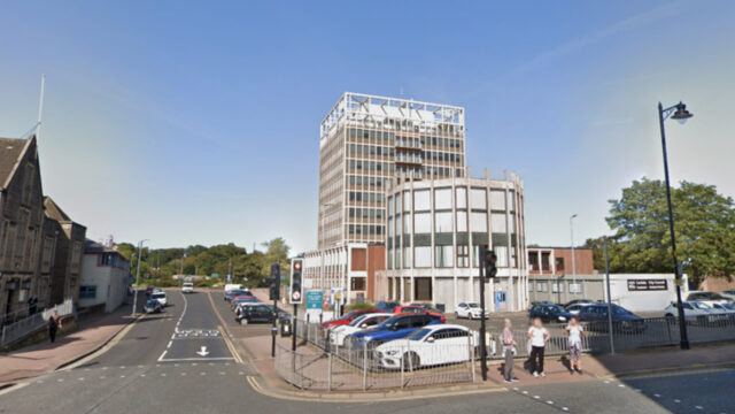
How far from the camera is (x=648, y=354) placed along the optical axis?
57.6 feet

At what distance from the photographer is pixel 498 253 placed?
160 feet

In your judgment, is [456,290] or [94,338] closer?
[94,338]

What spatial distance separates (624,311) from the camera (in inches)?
1029

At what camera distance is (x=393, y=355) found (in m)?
14.9

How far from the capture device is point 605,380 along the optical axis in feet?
45.6

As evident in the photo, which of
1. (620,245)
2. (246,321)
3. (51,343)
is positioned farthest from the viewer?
(620,245)

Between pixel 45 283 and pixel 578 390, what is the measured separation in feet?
126

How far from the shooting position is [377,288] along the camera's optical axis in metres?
60.2

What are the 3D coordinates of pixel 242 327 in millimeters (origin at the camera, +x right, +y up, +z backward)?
(-10157, -9783, -34219)

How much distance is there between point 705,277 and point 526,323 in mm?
44632

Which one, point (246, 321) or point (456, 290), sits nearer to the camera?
point (246, 321)

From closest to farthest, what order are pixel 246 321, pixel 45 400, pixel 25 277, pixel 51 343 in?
1. pixel 45 400
2. pixel 51 343
3. pixel 25 277
4. pixel 246 321

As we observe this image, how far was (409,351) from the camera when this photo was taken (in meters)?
14.5

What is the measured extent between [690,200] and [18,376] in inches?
2533

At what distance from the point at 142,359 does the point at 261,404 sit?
11.2 metres

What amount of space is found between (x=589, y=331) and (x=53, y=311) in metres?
31.7

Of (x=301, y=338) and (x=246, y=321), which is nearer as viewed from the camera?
(x=301, y=338)

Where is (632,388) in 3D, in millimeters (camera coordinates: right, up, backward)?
(8065, -5511, -12789)

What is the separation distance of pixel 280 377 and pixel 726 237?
5633cm

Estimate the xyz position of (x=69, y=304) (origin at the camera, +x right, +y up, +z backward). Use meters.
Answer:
(-21.90, -7.13, -30.84)

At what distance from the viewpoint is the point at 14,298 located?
2742 cm

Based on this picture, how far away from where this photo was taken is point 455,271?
157 ft
